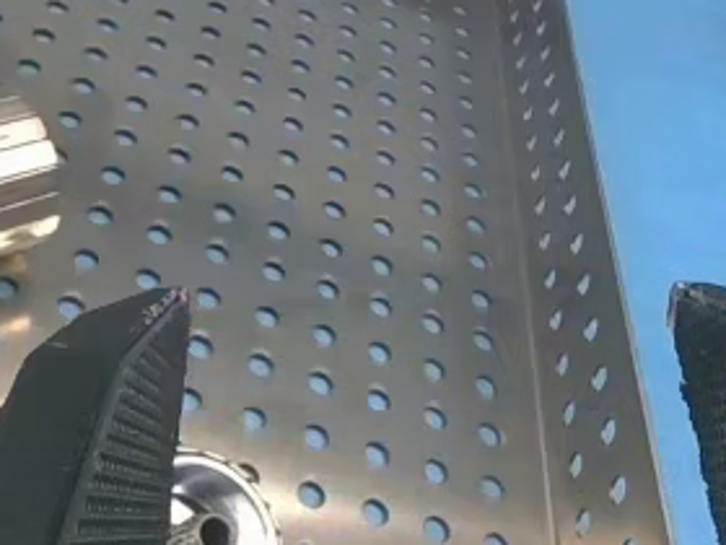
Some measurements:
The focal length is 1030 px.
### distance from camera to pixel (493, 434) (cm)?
From the lens, pixel (493, 434) is about 25.9 cm away.

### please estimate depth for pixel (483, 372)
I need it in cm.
In this image, the depth of pixel (483, 372) is roughly 26.8 cm.

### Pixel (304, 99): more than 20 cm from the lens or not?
Yep.

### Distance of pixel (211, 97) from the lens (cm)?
The depth of pixel (211, 97) is 28.7 cm.

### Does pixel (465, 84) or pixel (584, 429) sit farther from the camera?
When pixel (465, 84) and pixel (584, 429) are compared by camera distance, the farther is pixel (465, 84).

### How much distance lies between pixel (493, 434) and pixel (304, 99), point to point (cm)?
Straight-line distance, pixel (493, 434) to pixel (304, 99): 11.4 cm.

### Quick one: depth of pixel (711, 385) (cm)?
Pixel (711, 385) sits 10.1 cm from the camera.

